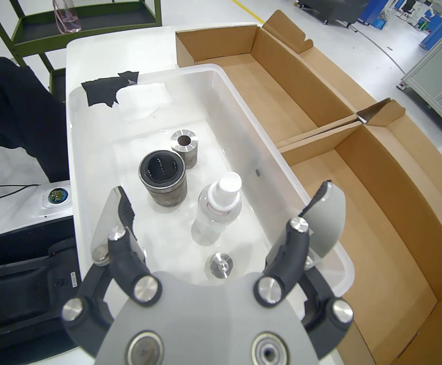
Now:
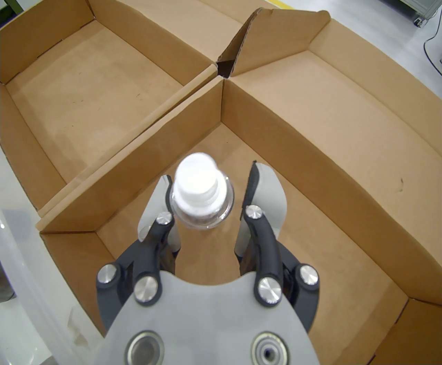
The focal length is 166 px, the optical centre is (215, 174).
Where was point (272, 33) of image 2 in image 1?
[387, 111]
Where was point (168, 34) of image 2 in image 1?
[326, 88]
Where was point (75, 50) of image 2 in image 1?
[236, 67]
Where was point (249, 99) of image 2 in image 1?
[373, 140]
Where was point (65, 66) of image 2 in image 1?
[229, 74]
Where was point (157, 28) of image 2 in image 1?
[319, 82]
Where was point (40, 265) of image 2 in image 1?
hidden
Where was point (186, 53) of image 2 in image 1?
[334, 102]
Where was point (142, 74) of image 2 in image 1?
[283, 101]
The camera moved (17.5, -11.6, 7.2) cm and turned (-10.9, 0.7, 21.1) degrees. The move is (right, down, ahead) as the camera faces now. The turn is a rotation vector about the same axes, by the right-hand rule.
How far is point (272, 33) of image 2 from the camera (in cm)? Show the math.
Match in image 1: (387, 111)
Lens distortion: too large to triangulate
Estimated depth ≈ 16.3 cm
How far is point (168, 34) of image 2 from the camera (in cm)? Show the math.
Match in image 1: (326, 88)
Lens distortion: too large to triangulate
Estimated depth ≈ 18.1 cm
